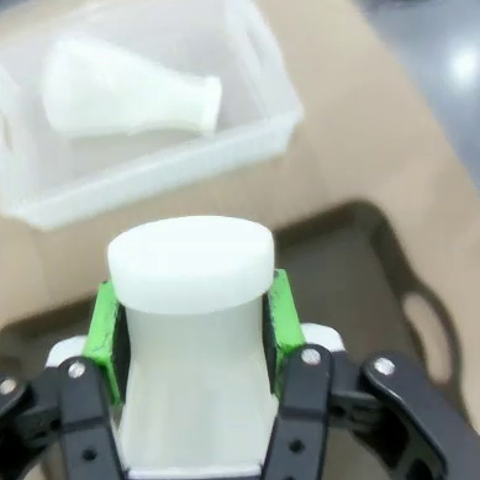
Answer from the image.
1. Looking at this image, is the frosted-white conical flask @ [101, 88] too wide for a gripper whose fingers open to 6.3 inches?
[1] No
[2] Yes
1
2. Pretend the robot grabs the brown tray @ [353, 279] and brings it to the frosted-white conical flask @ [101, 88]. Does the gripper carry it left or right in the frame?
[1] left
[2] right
1
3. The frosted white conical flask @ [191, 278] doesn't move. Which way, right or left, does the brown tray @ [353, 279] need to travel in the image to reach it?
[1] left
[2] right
1
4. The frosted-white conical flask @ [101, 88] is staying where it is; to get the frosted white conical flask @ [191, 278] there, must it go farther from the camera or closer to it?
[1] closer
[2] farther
2
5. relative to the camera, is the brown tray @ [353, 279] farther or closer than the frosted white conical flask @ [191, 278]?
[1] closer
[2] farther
2
